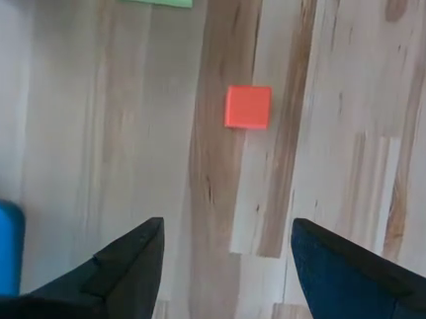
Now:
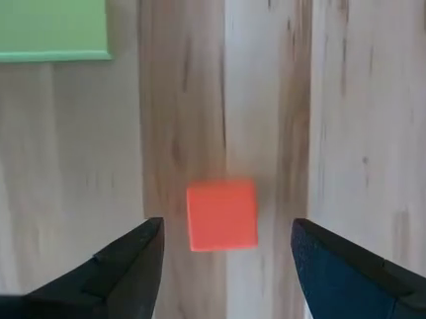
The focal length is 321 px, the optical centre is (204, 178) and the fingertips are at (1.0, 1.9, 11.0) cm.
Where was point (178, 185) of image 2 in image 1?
[220, 94]
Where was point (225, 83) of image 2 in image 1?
[258, 32]
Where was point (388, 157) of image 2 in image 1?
[355, 96]
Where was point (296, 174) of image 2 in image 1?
[295, 98]
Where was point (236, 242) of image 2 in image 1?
[255, 123]
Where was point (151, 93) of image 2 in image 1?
[212, 32]
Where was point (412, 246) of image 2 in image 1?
[365, 157]
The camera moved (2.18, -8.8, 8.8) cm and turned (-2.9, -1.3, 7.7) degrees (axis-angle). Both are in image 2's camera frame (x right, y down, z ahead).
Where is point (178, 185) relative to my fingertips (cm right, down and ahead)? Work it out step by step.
Same point in image 1: (220, 94)
Lens distortion: small
With the camera's turn undone = (220, 94) rotated by (2.9, 1.3, -7.7) degrees = (215, 74)
Parallax in y = 74 - 185 = -111 px
Pixels from centre = 74 - 178 = -104 px
Depth = (focal length * move down - pixels from centre * move ahead) / parallax = (321 * (-8.8) - (-104) * 8.8) / (-111) = (-2824.8 - (-915.2)) / (-111) = -1909.6 / (-111) = 17.2 cm
Right of the camera = (x - centre x) * depth / focal length = (178 - 204) * 17.2 / 321 = -1.4 cm
Down from the camera = (y - centre y) * depth / focal length = (185 - 178) * 17.2 / 321 = 0.4 cm
Offset = (right, down, depth) - fingertips = (-1.4, 0.4, 17.2) - (1.0, 1.9, 11.0) = (-2.4, -1.5, 6.2) cm
Is that point where the fingertips would close? no
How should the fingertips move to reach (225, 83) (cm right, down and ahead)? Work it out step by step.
Same point in image 1: (258, 32)
Lens distortion: small
With the camera's turn undone = (258, 32) rotated by (2.9, 1.3, -7.7) degrees = (245, 5)
Parallax in y = 5 - 83 = -78 px
Pixels from centre = 5 - 178 = -173 px
Depth = (focal length * move down - pixels from centre * move ahead) / parallax = (321 * (-8.8) - (-173) * 8.8) / (-78) = (-2824.8 - (-1522.4)) / (-78) = -1302.4 / (-78) = 16.7 cm
Right of the camera = (x - centre x) * depth / focal length = (225 - 204) * 16.7 / 321 = 1.1 cm
Down from the camera = (y - centre y) * depth / focal length = (83 - 178) * 16.7 / 321 = -4.9 cm
Offset = (right, down, depth) - fingertips = (1.1, -4.9, 16.7) - (1.0, 1.9, 11.0) = (0.1, -6.8, 5.7) cm
Is that point where the fingertips would close? no
